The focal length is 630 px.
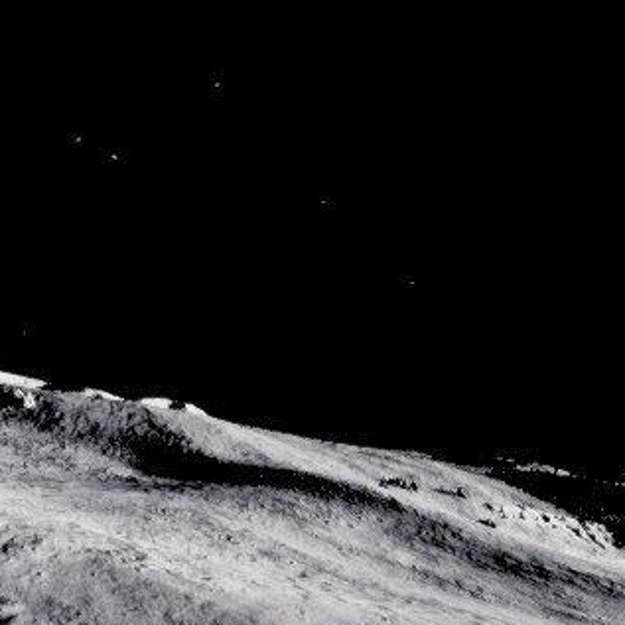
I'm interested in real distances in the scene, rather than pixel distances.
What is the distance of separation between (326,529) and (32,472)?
35.9 meters

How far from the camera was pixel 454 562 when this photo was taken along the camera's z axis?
2314 inches

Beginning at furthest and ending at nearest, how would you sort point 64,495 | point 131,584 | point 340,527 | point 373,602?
point 340,527
point 64,495
point 373,602
point 131,584

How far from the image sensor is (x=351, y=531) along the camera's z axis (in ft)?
208

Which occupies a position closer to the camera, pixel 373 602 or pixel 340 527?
pixel 373 602

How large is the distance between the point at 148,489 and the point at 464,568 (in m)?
33.8

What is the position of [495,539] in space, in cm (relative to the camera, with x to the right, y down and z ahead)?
(2228, 2828, 7333)

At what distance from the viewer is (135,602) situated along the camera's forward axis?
42.9ft

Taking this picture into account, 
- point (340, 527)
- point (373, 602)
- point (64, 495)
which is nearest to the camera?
point (373, 602)

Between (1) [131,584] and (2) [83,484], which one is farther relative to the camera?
(2) [83,484]

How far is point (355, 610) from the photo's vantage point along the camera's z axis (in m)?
18.1

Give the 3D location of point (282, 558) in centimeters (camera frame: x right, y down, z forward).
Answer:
(-184, 1581, 3780)

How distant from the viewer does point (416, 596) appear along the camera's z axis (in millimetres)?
36665

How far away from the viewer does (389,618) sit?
18627mm

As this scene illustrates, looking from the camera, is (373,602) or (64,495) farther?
(64,495)

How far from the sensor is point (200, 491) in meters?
70.5

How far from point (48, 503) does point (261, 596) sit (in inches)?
1120

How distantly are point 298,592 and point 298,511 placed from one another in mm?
49585

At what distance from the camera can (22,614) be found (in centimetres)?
1123

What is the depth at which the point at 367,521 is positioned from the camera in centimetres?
7059

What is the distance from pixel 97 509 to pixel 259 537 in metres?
11.8

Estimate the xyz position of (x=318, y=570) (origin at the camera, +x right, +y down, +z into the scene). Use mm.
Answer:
(376, 16192, 36874)

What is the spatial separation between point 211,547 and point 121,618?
998 inches
